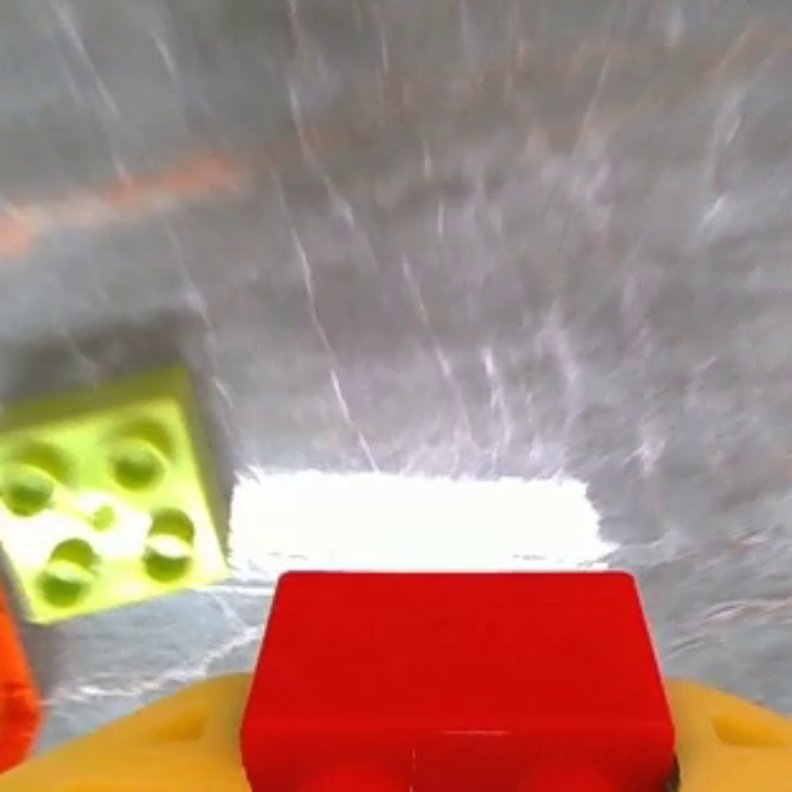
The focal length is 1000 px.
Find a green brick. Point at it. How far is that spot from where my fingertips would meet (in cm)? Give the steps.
Where the fingertips would meet: at (461, 742), depth ~ 9.4 cm
Green brick: at (100, 497), depth ~ 15.1 cm
Forward = object depth - fingertip depth = 15.1 - 9.4 = 5.7 cm
Right of the fingertips ~ -5.4 cm
Down from the fingertips ~ -1.6 cm
Distance = sqrt(forward**2 + right**2 + down**2) = sqrt(5.7**2 + (-5.4)**2 + (-1.6)**2) = 8.0 cm
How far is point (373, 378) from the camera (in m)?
0.17
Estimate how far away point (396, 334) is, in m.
0.17
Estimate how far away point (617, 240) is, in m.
0.17
